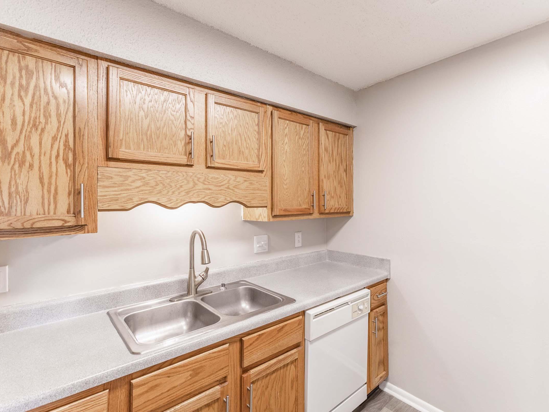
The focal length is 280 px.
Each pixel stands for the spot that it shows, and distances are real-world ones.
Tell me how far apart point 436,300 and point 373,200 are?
855 mm

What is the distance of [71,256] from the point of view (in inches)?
56.8

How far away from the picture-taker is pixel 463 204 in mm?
1760

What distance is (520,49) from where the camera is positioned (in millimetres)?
1526

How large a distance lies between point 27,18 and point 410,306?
8.52ft

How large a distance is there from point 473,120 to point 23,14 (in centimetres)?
228

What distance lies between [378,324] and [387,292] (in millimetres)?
260

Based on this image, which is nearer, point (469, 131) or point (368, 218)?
point (469, 131)

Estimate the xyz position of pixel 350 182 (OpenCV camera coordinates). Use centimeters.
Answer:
(67, -21, 240)

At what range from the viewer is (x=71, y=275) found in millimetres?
1441

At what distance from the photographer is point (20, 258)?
1323 mm

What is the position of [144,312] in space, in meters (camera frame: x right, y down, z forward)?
(-0.69, 0.57, 1.53)

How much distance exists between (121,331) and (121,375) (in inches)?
11.5

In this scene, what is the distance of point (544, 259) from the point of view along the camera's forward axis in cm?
146

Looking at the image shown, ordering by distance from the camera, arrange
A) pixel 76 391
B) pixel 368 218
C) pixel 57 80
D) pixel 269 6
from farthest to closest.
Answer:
pixel 368 218 > pixel 269 6 > pixel 57 80 > pixel 76 391

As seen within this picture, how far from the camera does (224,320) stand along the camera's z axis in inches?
53.1

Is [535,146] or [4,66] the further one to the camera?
[535,146]

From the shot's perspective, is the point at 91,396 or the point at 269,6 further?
the point at 269,6

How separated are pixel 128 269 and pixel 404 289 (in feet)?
6.18

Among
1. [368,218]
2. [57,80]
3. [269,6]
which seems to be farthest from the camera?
[368,218]

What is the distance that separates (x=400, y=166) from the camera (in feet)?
6.85

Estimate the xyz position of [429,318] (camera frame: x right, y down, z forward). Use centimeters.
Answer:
(110, 80, 193)

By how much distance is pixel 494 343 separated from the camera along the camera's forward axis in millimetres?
1631
